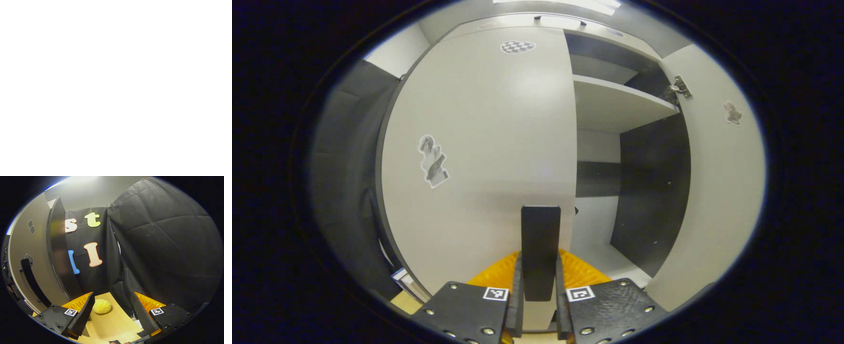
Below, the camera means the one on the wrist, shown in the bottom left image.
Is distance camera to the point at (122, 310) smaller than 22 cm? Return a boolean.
False
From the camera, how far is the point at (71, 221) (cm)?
About 73.3 cm from the camera.
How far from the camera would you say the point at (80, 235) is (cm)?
I'd estimate 79.4 cm.
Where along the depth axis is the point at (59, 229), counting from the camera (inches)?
14.6 in, roughly.
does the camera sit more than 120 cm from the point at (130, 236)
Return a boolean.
False
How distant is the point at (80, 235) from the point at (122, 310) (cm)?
97.7 cm
